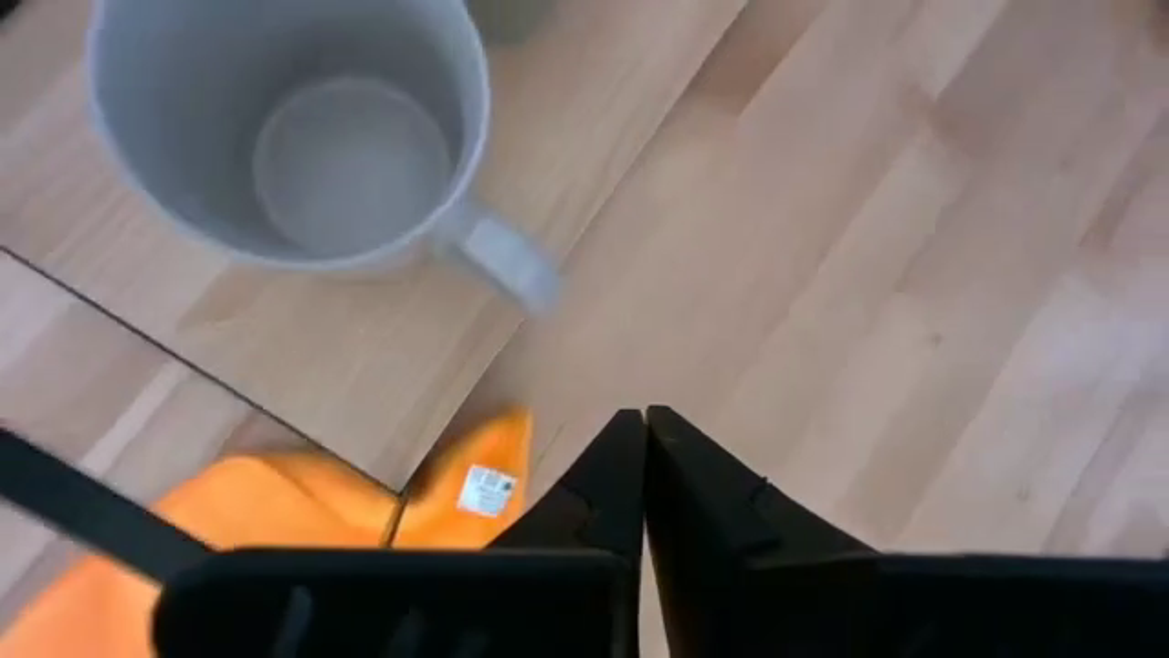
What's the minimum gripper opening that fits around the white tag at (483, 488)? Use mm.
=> Around 22 mm across.
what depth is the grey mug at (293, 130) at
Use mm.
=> About 250 mm from the camera.
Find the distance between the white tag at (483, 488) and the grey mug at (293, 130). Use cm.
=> I get 17.8 cm.
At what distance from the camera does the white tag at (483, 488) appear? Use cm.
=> I'd say 27.6 cm.
